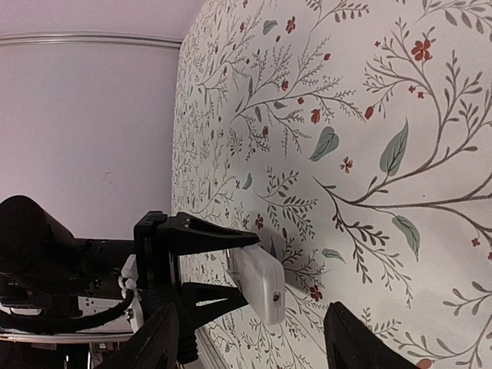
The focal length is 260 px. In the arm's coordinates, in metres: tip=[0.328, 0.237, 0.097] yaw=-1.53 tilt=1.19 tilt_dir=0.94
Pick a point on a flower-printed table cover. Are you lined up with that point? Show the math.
Flower-printed table cover: pixel (334, 122)
Where the gripper would land if lowered straight down: (384, 282)
Offset right in the picture ≈ -0.028 m
Offset up in the picture ≈ 0.107 m
Picture right, in the arm's axes = (cos(yaw), sin(yaw)) = (cos(-1.53), sin(-1.53)) = (0.041, -0.999)
Picture up, in the arm's axes = (-sin(yaw), cos(yaw)) = (0.999, 0.041)
Move = offset right × picture right + offset up × picture up = -0.028 × (0.041, -0.999) + 0.107 × (0.999, 0.041) = (0.106, 0.032) m
New position = tip + move = (0.328, 0.237) + (0.106, 0.032) = (0.434, 0.269) m
Distance to move = √(0.106² + 0.032²) = 0.111 m
Lined up (within 0.02 m)? 0.111 ≥ 0.02, so no
